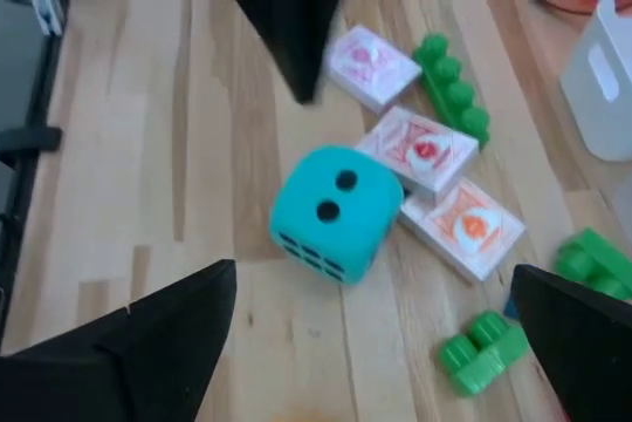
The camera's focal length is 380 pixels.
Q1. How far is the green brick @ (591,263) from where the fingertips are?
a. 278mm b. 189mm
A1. a

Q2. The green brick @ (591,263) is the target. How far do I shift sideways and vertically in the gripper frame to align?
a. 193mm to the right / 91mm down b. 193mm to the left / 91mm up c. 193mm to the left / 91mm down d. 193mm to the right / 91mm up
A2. a

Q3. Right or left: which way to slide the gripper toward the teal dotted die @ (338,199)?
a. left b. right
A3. a

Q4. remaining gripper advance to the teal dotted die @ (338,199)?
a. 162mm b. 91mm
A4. a

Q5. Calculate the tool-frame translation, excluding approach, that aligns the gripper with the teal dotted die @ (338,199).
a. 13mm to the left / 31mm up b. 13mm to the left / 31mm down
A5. b

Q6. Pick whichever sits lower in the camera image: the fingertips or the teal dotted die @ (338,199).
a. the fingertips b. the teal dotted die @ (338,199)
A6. a

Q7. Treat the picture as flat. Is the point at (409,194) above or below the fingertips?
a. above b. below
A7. a

